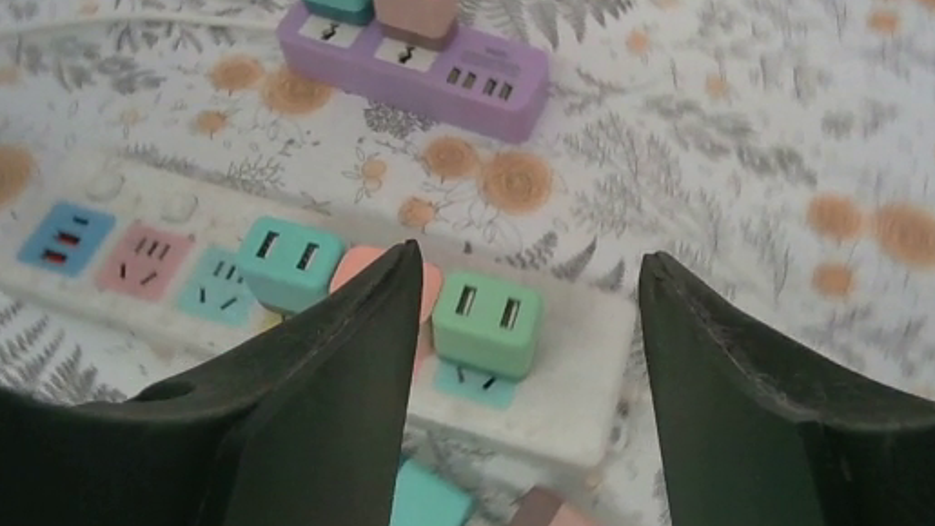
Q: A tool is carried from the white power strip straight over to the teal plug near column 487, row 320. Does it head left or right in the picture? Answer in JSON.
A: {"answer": "right"}
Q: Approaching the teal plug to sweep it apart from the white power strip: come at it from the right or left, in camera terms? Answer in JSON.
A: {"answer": "left"}
